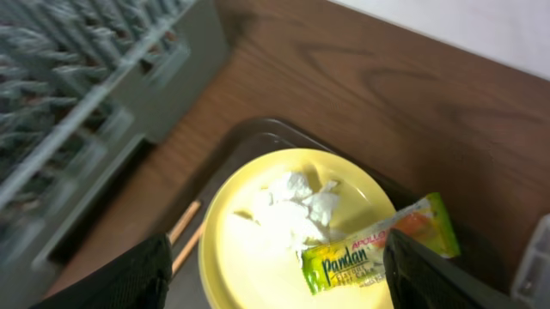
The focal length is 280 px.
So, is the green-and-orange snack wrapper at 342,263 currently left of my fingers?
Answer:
No.
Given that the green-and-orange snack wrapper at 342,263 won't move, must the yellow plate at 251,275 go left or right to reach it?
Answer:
Right.
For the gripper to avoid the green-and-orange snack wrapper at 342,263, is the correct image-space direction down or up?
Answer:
Up.
